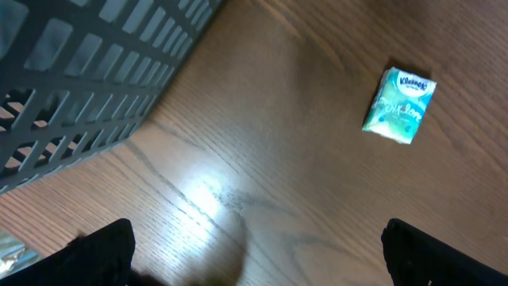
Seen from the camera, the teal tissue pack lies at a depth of 11 in.
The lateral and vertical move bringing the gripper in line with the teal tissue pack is 7 in to the right and 0 in up.
